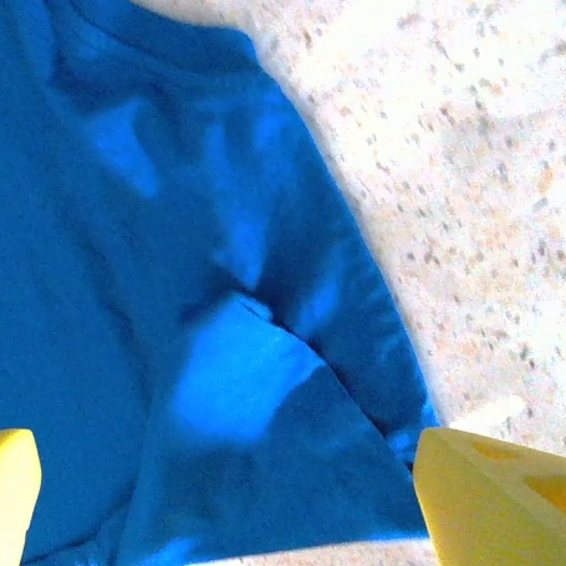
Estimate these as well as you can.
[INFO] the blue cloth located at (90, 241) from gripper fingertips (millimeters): 165
